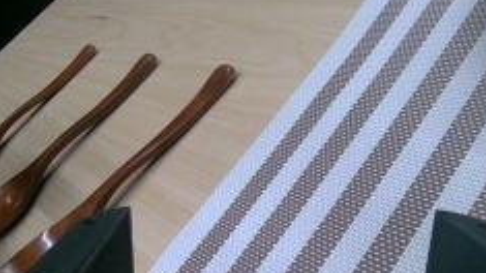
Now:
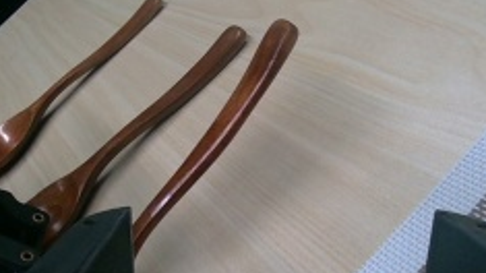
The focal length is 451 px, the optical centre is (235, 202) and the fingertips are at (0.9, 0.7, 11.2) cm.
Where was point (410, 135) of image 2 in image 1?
[260, 96]
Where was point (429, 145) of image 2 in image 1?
[271, 99]
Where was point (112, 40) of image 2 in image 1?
[56, 80]
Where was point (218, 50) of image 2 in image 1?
[135, 72]
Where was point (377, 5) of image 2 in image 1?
[243, 26]
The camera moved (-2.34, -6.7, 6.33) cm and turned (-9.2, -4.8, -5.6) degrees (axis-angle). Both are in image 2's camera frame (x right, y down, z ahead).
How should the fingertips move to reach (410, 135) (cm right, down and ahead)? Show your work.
Same point in image 1: (260, 96)
Lens distortion: small
With the camera's turn undone = (260, 96) rotated by (9.2, 4.8, 5.6) degrees = (315, 20)
Disparity in y = 20 - 135 = -115 px
Pixels from centre = 20 - 202 = -182 px
Depth = (focal length * move down - pixels from centre * move ahead) / disparity = (451 * (-6.7) - (-182) * 6.33) / (-115) = (-3021.7 - (-1152.06)) / (-115) = -1869.64 / (-115) = 16.3 cm
Right of the camera = (x - centre x) * depth / focal length = (410 - 235) * 16.3 / 451 = 6.3 cm
Down from the camera = (y - centre y) * depth / focal length = (135 - 202) * 16.3 / 451 = -2.4 cm
Offset = (right, down, depth) - fingertips = (6.3, -2.4, 16.3) - (0.9, 0.7, 11.2) = (5.4, -3.1, 5.1) cm
If I closed now, would that point be between the fingertips? no
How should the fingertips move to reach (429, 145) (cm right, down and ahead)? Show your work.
Same point in image 1: (271, 99)
Lens distortion: small
With the camera's turn undone = (271, 99) rotated by (9.2, 4.8, 5.6) degrees = (327, 24)
Disparity in y = 24 - 145 = -121 px
Pixels from centre = 24 - 202 = -178 px
Depth = (focal length * move down - pixels from centre * move ahead) / disparity = (451 * (-6.7) - (-178) * 6.33) / (-121) = (-3021.7 - (-1126.74)) / (-121) = -1894.96 / (-121) = 15.7 cm
Right of the camera = (x - centre x) * depth / focal length = (429 - 235) * 15.7 / 451 = 6.8 cm
Down from the camera = (y - centre y) * depth / focal length = (145 - 202) * 15.7 / 451 = -2.0 cm
Offset = (right, down, depth) - fingertips = (6.8, -2.0, 15.7) - (0.9, 0.7, 11.2) = (5.9, -2.7, 4.5) cm
If I closed now, would that point be between the fingertips? no
